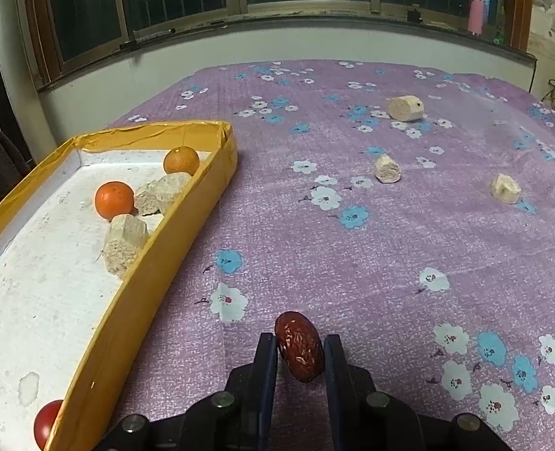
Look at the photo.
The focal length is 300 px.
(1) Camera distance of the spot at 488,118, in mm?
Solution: Approximately 338mm.
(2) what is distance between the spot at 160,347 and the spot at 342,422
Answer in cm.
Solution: That's roughly 10.9cm.
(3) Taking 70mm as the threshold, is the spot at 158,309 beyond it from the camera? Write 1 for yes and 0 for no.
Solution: 1
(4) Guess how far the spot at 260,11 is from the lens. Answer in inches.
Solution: Estimated at 44.2in.
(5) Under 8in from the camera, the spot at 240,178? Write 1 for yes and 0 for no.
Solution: 0
